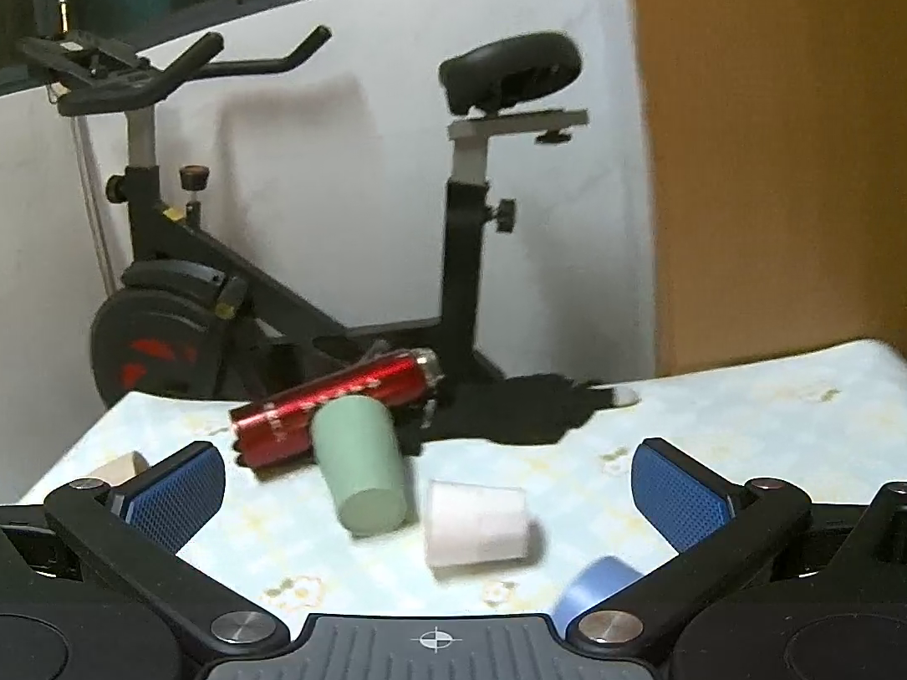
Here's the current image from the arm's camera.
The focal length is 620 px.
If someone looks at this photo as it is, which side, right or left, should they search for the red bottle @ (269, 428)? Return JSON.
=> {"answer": "left"}
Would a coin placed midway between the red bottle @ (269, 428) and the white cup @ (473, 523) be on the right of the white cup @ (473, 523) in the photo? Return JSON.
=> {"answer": "no"}
